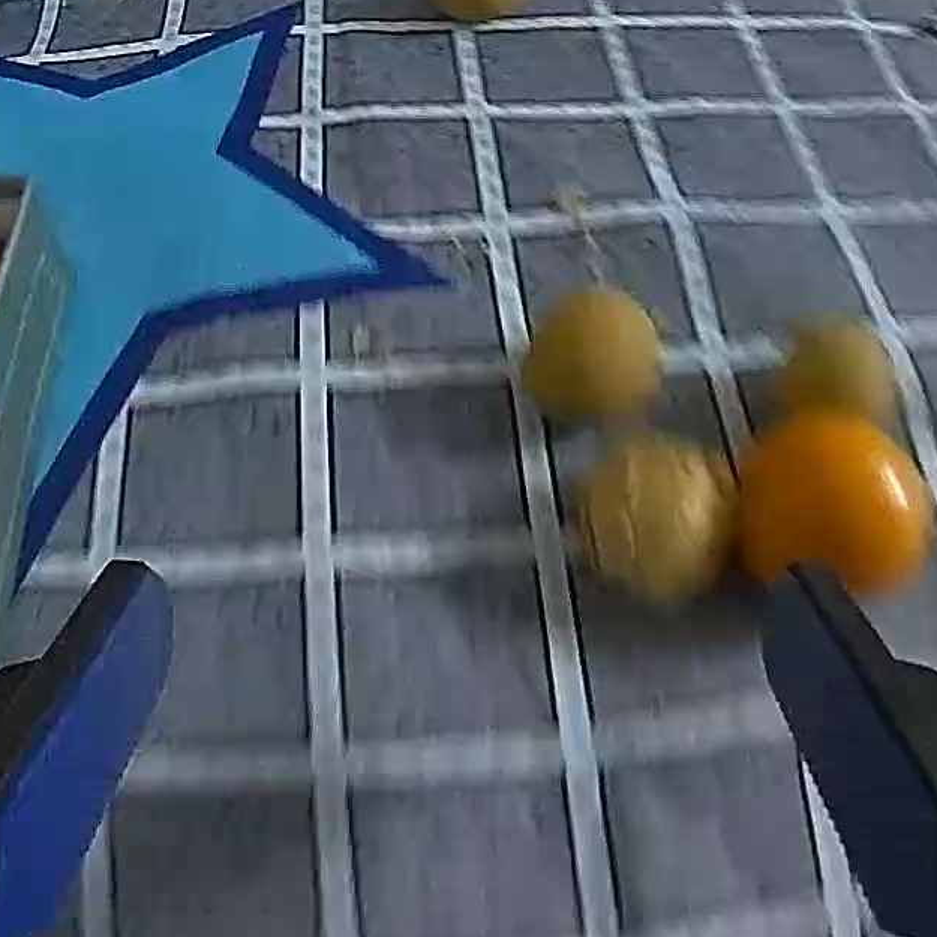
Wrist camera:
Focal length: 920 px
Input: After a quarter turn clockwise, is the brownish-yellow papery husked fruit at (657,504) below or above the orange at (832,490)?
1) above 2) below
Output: 1
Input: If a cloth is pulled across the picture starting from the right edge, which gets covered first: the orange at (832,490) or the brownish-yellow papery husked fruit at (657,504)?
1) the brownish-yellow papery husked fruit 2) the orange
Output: 2
